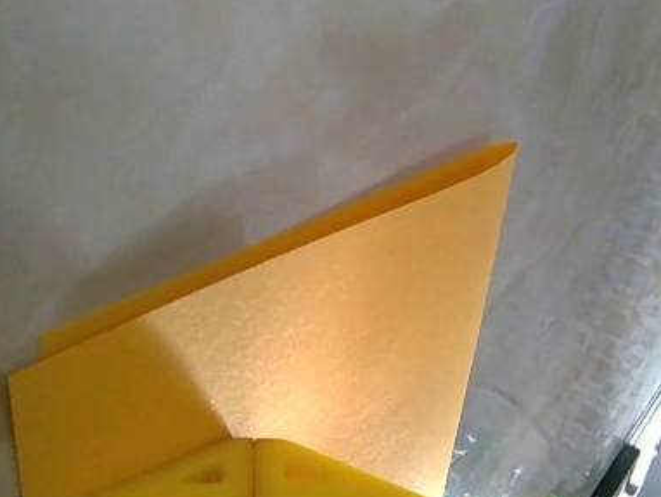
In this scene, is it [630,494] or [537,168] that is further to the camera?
[630,494]

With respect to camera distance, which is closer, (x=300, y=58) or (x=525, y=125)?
(x=300, y=58)

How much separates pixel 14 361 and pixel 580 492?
41.4 cm

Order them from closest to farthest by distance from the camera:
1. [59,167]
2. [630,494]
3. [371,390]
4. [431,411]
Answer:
[59,167] → [371,390] → [431,411] → [630,494]

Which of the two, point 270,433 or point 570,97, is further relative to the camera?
point 570,97

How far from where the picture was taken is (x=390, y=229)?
0.103m

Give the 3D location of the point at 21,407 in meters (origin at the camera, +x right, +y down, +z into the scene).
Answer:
(-0.028, 0.015, 0.060)

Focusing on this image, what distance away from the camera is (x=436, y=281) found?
124 mm

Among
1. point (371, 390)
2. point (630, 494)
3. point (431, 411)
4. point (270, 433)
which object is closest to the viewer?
point (270, 433)

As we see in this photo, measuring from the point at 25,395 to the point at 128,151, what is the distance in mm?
24

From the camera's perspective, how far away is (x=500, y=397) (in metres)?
0.195

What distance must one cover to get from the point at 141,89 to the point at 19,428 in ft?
0.109

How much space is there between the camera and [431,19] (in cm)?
9.4

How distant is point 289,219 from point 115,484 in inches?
1.44

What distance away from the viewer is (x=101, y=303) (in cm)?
6.4

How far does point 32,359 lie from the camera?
0.059 meters

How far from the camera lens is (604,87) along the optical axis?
0.169m

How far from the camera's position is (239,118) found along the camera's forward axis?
0.070 m

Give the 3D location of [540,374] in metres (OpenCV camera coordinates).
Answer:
(0.065, 0.040, 0.224)

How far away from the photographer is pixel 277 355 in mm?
91

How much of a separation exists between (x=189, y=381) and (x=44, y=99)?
39mm

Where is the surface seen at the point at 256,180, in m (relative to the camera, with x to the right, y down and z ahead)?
(-0.008, -0.008, 0.076)

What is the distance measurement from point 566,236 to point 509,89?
0.076 meters
